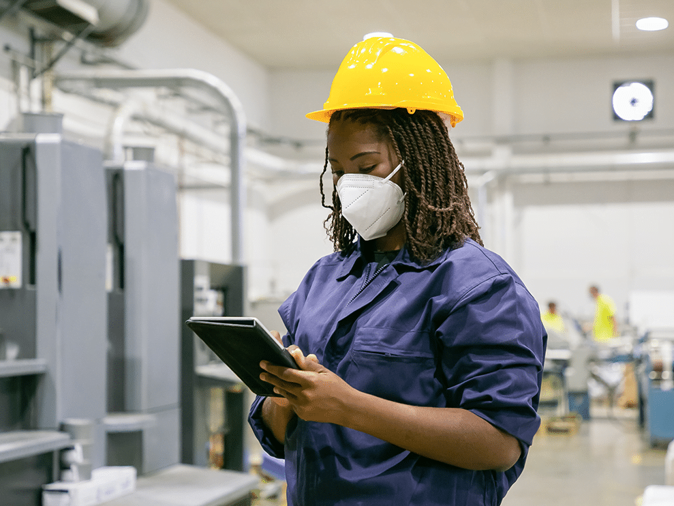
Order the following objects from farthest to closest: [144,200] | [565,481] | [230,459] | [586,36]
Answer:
[586,36]
[565,481]
[230,459]
[144,200]

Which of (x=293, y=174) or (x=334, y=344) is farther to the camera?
(x=293, y=174)

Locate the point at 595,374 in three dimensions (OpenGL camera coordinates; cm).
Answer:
(311, -147, -924)

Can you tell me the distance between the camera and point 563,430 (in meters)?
7.95

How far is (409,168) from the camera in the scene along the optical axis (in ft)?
3.98

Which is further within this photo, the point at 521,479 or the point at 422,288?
the point at 521,479

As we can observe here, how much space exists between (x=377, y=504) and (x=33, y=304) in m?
2.18

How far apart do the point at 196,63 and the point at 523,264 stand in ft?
19.6

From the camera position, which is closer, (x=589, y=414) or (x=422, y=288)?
(x=422, y=288)

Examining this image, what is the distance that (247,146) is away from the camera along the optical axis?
1165 cm

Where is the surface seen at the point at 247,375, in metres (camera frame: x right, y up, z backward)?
(-0.14, -0.19, -1.17)

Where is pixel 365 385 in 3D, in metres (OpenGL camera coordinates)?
(0.04, -0.19, -1.13)

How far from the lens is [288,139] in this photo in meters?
12.7

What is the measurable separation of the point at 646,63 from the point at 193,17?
270 inches

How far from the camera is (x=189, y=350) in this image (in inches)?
150

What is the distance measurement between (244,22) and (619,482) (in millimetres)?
7162

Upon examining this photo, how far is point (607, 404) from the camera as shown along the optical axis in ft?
33.7

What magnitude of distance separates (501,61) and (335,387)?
1171cm

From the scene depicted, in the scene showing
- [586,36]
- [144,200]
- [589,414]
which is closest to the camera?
[144,200]

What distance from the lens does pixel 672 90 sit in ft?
38.3

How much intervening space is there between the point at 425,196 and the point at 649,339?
316 inches

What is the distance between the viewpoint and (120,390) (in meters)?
3.39

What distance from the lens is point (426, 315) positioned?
112cm
